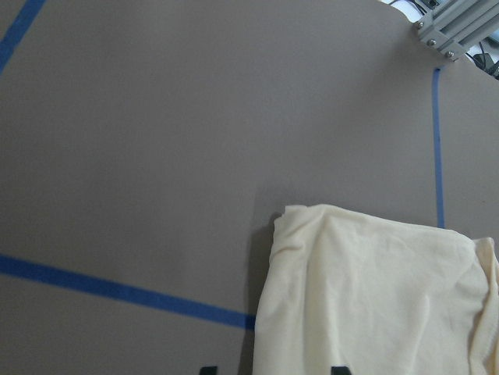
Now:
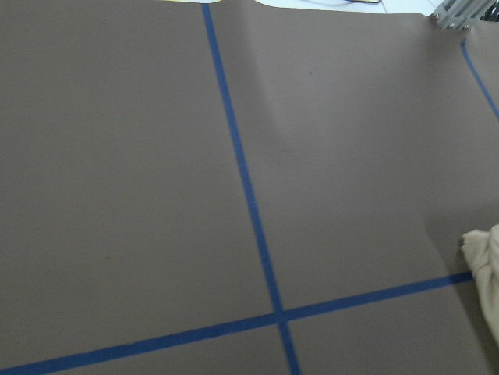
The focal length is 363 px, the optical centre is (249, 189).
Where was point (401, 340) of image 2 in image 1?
[225, 353]
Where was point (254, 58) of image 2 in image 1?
out of view
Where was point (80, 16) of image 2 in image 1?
out of view
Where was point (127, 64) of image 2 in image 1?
out of view
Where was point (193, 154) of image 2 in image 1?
out of view
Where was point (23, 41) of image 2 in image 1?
out of view
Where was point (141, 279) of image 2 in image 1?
out of view
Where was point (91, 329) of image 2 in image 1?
out of view
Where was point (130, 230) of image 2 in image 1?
out of view
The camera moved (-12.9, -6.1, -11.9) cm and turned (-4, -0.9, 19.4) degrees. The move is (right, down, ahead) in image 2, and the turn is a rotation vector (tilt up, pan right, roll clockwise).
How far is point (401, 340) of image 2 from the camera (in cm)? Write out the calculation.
Same point in image 1: (225, 353)
Lens distortion: small
Corrected for the turn = (225, 353) rotated by (4, 0.9, -19.4) degrees = (281, 322)
Disparity in x = 281 − 401 = -120 px
Pixels from centre = 281 − 249 = 32 px
Depth = (focal length × move right − pixels from centre × move ahead) / disparity = (363 × (-12.9) − 32 × (-11.9)) / (-120) = (-4682.7 − (-380.8)) / (-120) = -4301.9 / (-120) = 35.8 cm
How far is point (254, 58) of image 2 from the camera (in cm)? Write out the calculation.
Same point in image 1: out of view, so can't triangulate
Estimated depth ≈ 44.2 cm
